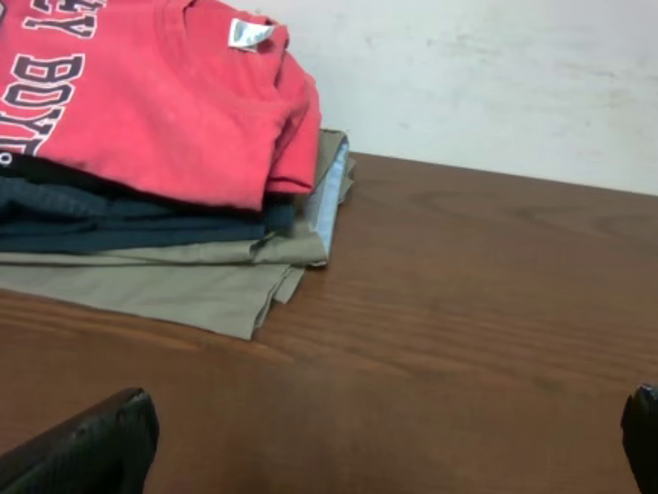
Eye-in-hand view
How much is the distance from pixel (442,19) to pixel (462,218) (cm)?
21.6cm
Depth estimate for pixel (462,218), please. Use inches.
19.5in
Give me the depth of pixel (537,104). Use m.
0.542m
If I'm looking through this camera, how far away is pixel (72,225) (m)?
0.372m
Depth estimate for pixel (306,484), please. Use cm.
25.6cm
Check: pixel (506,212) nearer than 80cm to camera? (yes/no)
yes
